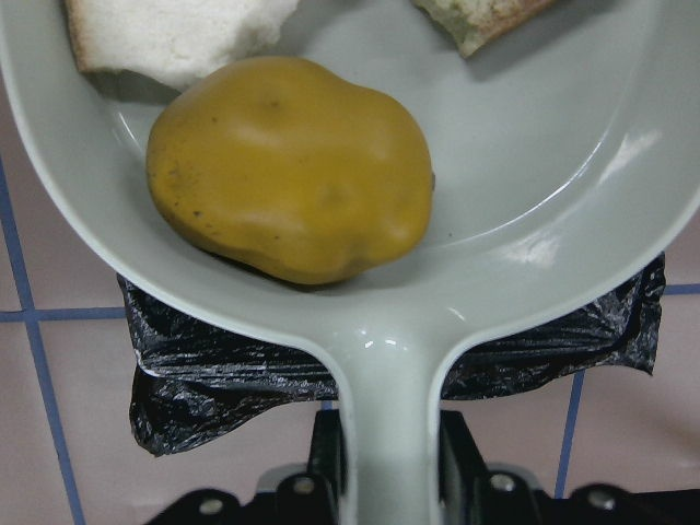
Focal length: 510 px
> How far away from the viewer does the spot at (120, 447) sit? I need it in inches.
17.7 in
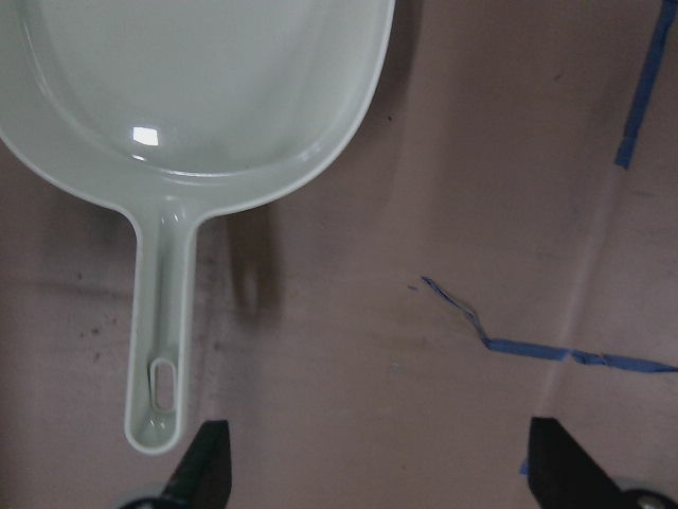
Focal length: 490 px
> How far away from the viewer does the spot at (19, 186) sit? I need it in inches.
12.5 in
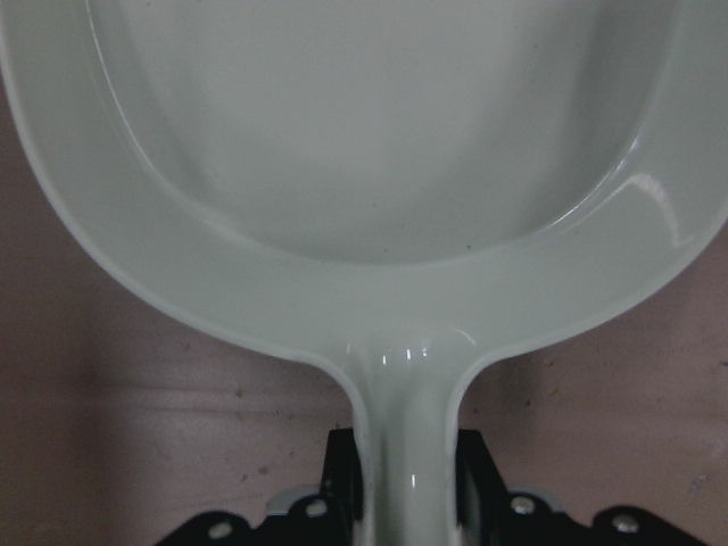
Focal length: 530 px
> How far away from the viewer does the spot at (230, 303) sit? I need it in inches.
6.9 in
